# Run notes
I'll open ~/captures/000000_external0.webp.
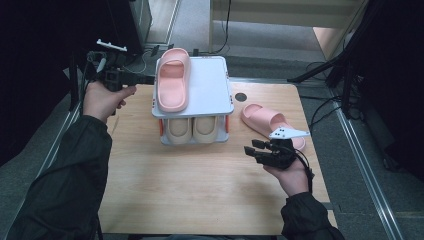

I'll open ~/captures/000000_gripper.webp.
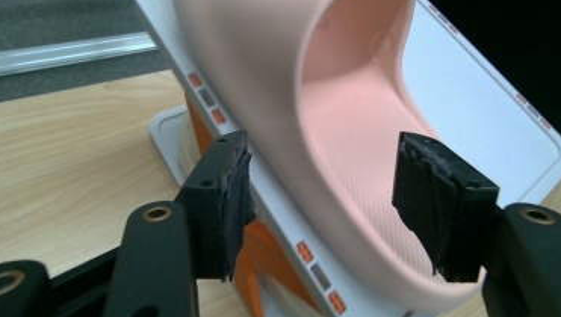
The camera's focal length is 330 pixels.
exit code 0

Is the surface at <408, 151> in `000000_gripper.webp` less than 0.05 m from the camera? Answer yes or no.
no

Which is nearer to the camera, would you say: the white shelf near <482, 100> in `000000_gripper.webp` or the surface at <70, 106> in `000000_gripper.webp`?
the white shelf near <482, 100> in `000000_gripper.webp`

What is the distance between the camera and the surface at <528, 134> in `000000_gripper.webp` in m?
0.245 m

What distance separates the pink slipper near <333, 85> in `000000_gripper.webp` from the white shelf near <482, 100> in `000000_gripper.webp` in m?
0.144 m

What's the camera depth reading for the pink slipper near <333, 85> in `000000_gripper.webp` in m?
0.184 m

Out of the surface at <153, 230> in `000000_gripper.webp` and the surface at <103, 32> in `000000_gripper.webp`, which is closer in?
the surface at <153, 230> in `000000_gripper.webp`

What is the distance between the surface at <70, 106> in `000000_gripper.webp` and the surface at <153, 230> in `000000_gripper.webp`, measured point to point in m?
0.336 m

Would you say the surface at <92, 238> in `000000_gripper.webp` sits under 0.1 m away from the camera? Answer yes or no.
no

